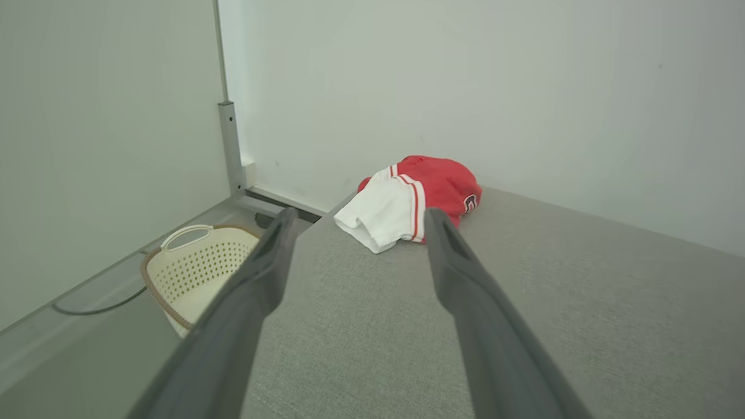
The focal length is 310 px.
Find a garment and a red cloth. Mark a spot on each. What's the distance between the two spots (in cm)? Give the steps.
Garment: at (424, 182), depth ≈ 42.9 cm
Red cloth: at (453, 191), depth ≈ 41.9 cm
Difference across the image ≈ 3.9 cm
Depth difference = 42.9 − 41.9 = 1.0 cm
Total distance = √(difference across the image² + depth difference²) = √(3.9² + 1.0²) = 4.0 cm
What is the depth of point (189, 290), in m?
0.742
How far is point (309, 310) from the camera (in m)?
0.323
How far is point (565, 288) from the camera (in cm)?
33.8
